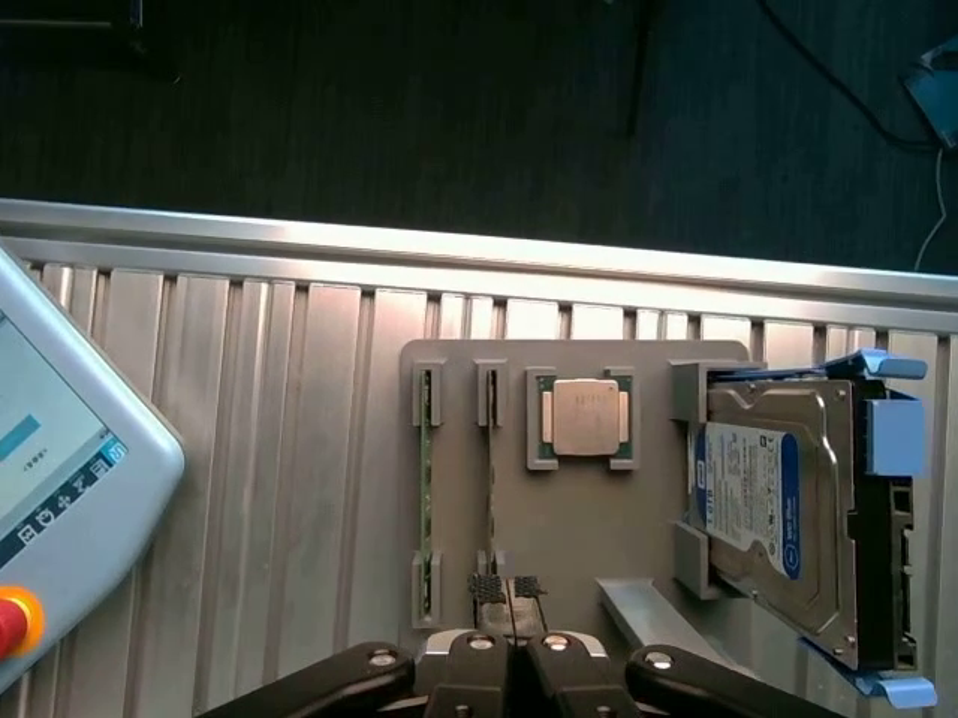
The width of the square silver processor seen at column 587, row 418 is four centimetres.
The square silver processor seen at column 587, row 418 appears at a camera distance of thirty-four centimetres.
